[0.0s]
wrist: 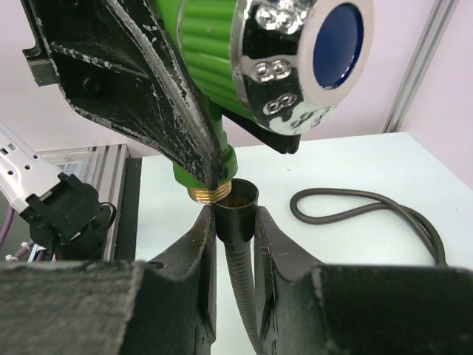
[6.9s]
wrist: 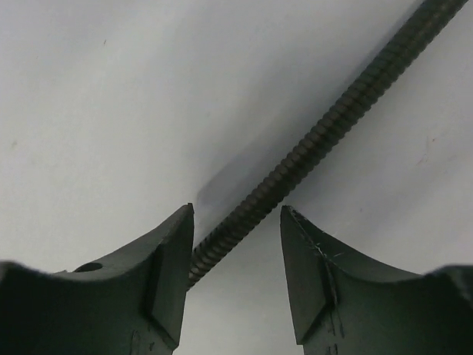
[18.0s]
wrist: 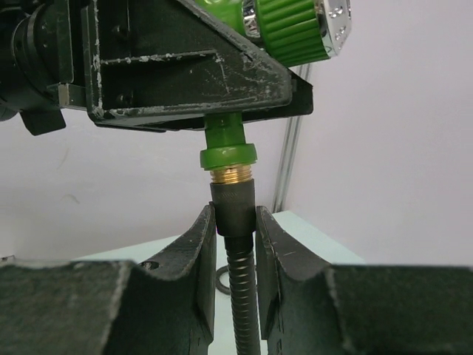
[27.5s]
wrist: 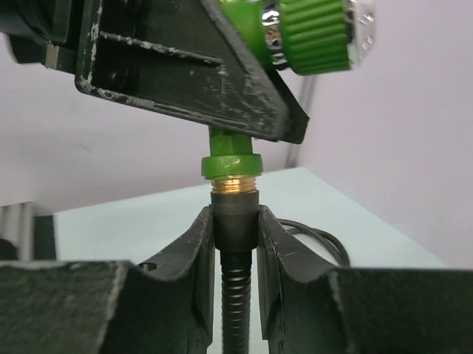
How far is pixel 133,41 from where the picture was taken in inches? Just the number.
4.8
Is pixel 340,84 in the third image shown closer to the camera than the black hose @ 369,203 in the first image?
no
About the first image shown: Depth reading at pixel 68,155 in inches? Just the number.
26.4
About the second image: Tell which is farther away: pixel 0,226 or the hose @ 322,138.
pixel 0,226
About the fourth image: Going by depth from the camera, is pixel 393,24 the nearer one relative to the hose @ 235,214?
no
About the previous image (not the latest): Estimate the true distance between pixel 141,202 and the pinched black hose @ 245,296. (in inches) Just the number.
24.6
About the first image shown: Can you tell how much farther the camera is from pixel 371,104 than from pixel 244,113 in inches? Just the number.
27.9
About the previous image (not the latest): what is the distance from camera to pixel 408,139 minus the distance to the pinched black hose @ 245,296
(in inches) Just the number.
18.9
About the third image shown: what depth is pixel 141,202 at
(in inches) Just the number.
28.3
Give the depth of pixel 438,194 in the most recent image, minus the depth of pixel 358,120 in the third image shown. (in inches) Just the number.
-4.6
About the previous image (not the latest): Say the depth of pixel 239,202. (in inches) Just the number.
5.3
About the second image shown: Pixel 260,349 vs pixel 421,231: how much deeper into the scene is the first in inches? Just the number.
0.9
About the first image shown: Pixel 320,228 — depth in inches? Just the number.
20.9
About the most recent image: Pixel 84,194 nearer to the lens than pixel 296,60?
no
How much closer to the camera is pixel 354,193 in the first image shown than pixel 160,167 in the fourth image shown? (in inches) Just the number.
6.5
